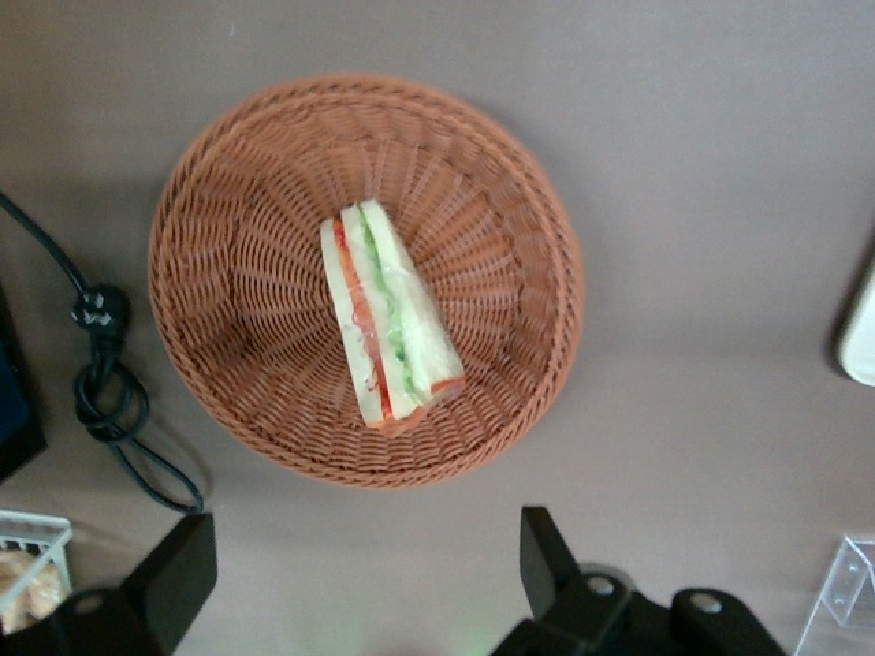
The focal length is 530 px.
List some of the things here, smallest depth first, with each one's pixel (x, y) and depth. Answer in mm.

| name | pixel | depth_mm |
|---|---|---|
| wrapped sandwich | [401, 357] | 306 |
| black cable | [103, 310] | 407 |
| brown wicker basket | [242, 308] | 409 |
| dark blue box | [21, 436] | 438 |
| white plastic object | [47, 537] | 510 |

